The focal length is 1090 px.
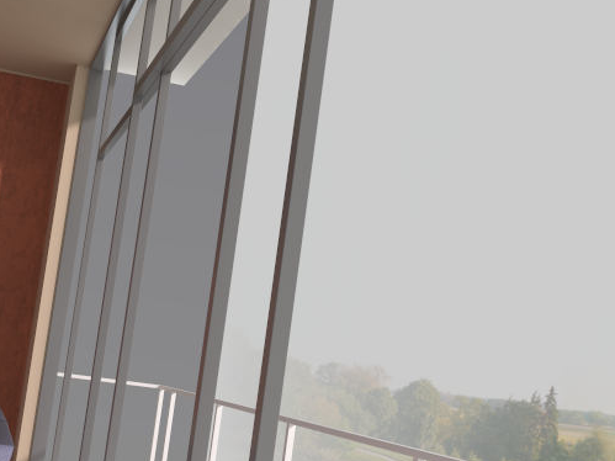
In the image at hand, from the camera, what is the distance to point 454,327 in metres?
23.5

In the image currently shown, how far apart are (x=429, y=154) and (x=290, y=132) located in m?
3.47

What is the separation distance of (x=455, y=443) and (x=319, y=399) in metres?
3.23

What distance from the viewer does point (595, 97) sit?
23223 millimetres

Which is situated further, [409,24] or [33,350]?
[409,24]

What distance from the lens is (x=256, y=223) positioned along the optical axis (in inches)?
1011

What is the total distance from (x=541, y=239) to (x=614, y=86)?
11.6 feet

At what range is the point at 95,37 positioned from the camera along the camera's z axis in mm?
6783

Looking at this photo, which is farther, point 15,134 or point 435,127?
point 435,127

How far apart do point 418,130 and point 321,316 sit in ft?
15.5

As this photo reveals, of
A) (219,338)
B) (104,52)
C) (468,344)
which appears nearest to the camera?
(219,338)

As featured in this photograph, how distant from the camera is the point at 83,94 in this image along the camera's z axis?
7.44 metres

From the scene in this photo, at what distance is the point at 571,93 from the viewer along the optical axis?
923 inches

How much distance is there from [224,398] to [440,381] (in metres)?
5.16

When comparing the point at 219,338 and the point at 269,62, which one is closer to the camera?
the point at 219,338

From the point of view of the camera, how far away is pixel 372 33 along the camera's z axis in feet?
83.4

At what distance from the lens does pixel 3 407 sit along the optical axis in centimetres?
765

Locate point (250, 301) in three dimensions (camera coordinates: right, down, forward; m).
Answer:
(-1.32, 1.65, 25.40)

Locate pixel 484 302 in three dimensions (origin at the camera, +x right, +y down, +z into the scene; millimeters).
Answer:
(3799, 1546, 23330)

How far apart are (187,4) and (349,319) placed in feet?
61.7

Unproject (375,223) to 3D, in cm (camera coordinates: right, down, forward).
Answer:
(153, -15, 2459)

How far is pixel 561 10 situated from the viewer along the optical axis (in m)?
23.9

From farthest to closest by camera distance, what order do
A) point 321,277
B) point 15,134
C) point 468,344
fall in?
point 321,277 → point 468,344 → point 15,134
